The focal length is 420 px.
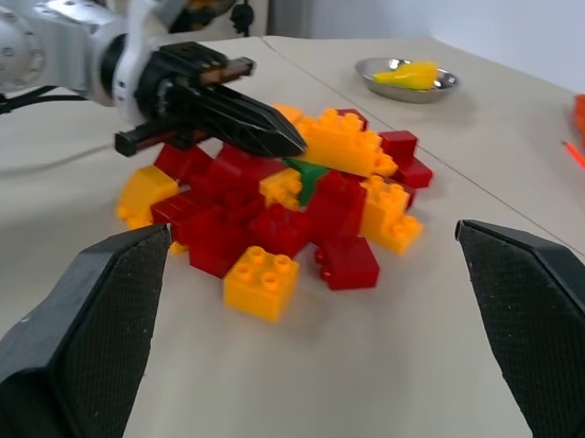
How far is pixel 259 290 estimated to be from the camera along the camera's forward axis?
21.9 centimetres

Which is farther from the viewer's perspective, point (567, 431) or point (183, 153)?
point (183, 153)

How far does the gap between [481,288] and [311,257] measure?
17.9 cm

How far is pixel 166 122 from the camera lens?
0.247 m

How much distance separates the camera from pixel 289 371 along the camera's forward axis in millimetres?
204

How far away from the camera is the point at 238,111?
24.4 centimetres

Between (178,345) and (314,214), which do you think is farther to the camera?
(314,214)

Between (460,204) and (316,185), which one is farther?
(460,204)

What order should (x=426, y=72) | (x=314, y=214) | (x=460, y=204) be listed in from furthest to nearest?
1. (x=426, y=72)
2. (x=460, y=204)
3. (x=314, y=214)

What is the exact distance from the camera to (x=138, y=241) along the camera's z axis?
0.280 feet

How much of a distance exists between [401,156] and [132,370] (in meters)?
0.321

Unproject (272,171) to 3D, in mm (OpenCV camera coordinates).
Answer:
(-14, -33, 292)

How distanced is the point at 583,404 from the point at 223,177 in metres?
0.258

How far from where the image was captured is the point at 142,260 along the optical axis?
85 mm

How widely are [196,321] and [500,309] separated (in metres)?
0.172

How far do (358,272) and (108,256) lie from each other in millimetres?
183

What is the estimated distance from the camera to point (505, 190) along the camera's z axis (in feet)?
1.197

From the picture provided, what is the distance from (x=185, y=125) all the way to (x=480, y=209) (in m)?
0.235

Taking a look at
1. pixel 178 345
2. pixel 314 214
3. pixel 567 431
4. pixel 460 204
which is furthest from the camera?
pixel 460 204

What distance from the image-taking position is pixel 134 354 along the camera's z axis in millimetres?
79

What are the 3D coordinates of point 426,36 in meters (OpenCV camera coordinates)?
(0.276, -0.377, 0.854)

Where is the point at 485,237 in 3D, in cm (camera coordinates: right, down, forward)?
(4.2, 0.4, 9.1)

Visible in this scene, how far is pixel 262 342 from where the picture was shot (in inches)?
8.55
